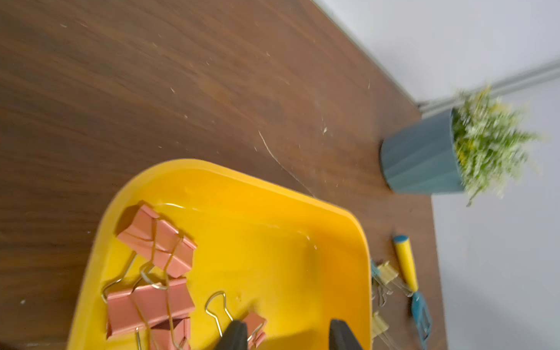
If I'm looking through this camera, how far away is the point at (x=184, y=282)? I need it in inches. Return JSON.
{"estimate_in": 7.7}
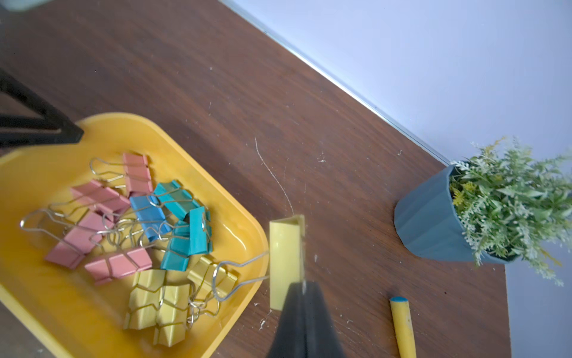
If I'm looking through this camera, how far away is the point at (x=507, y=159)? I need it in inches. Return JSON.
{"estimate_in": 10.0}
